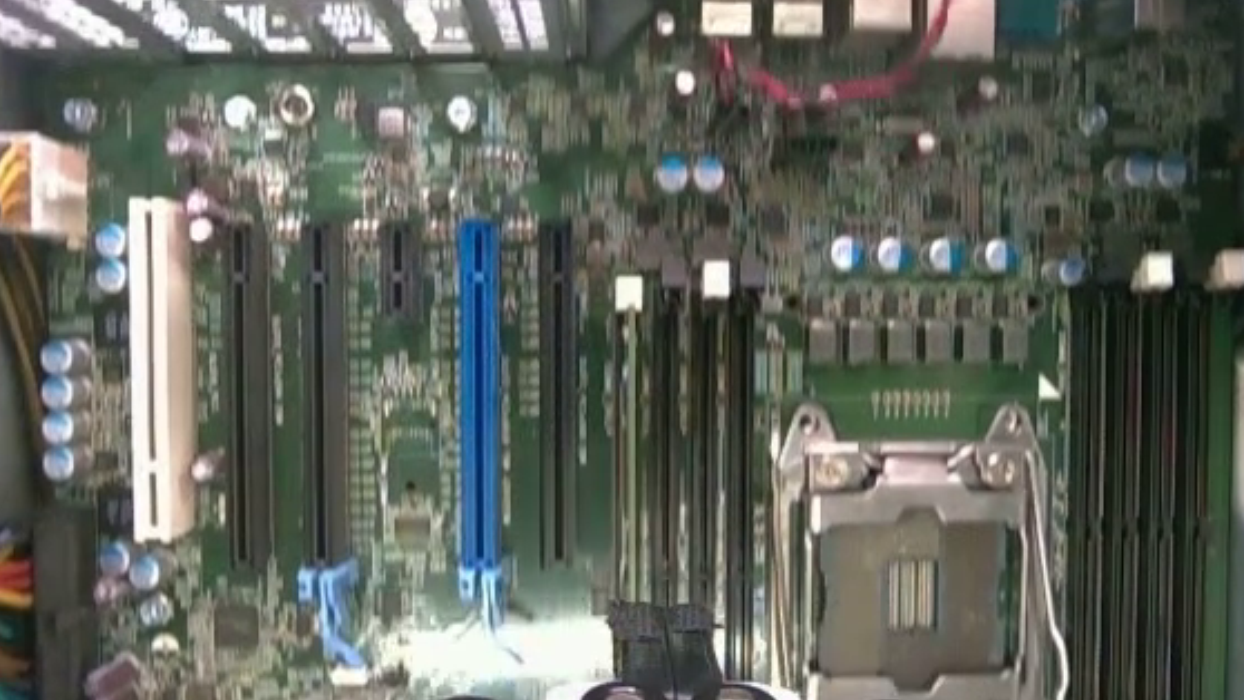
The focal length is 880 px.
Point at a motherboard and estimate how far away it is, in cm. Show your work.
Pixel: (480, 357)
Edges: (58, 426), (1225, 372)
Span in the image = sqrt((1225 - 58)**2 + (426 - 372)**2) = 1168 px
True span ~ 31.3 cm
Distance = focal length * true span / span in the image = 880 * 31.3 / 1168 = 23.6 cm
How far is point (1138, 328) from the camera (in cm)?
23.6
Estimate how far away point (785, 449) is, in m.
0.238
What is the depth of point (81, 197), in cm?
22.6
